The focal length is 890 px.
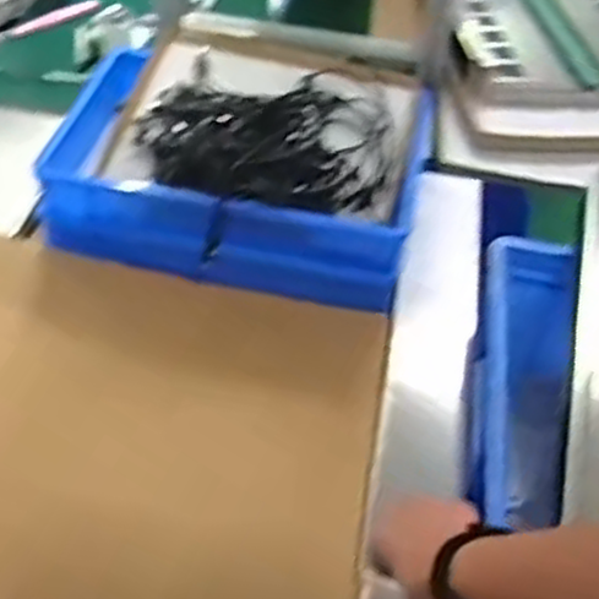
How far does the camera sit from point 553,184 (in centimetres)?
126.1

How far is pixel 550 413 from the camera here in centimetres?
99.4

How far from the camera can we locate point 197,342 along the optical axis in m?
1.001

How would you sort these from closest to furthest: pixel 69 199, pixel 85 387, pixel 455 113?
pixel 85 387 < pixel 69 199 < pixel 455 113

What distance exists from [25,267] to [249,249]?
25.1 cm

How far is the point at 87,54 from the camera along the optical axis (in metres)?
1.497

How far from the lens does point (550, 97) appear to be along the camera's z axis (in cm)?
136.7

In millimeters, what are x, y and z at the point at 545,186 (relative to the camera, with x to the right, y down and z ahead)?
(342, -161, 1260)

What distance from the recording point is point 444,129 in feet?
4.373

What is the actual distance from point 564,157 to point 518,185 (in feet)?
0.340

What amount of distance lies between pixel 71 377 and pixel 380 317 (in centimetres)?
35.8

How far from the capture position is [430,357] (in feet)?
4.254

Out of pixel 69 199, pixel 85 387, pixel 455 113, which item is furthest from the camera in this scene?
pixel 455 113

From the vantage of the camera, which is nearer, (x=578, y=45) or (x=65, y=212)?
(x=65, y=212)

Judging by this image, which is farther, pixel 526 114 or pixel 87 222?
pixel 526 114

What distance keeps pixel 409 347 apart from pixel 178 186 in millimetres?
474

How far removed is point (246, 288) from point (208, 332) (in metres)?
0.076

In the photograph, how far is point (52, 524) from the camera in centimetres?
85.1

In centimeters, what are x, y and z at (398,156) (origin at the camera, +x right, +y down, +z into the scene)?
(12.1, -17.8, 109.4)

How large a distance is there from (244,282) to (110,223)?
6.79 inches

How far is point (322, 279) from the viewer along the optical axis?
3.401 ft

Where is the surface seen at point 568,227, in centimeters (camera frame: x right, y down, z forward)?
(35.7, -10.1, 121.4)
